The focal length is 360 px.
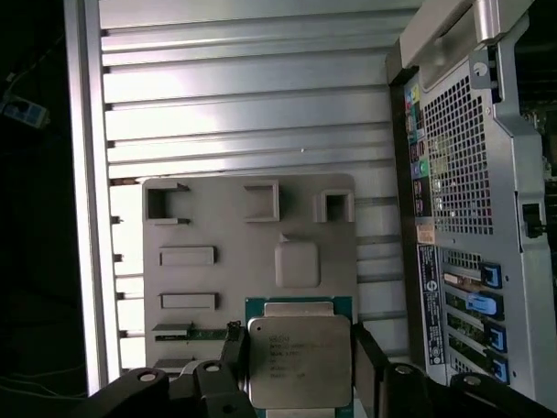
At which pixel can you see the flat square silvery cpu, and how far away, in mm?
(300, 361), 148 mm

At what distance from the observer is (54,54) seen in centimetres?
118.8

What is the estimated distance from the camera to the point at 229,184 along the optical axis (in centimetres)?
37.2

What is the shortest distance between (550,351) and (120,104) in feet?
1.361

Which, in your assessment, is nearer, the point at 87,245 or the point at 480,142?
the point at 480,142

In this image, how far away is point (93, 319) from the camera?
1.216 ft

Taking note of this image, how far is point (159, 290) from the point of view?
0.367 meters

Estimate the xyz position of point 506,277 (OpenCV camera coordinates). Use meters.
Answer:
(0.142, 0.043, 0.225)

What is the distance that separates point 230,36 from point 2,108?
3.871 ft

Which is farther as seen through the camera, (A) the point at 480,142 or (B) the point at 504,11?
(A) the point at 480,142

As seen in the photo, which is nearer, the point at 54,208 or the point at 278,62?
the point at 278,62

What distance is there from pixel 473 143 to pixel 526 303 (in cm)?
11.1

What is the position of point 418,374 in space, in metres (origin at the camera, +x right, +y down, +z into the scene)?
(0.042, 0.049, 0.108)

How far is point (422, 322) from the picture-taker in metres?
0.358

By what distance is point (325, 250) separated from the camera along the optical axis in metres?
0.372

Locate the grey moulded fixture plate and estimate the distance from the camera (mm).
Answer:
(212, 280), 368 mm

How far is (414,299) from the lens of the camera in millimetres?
359

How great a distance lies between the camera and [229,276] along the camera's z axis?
36.9 cm

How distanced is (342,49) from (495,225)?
9.55 inches
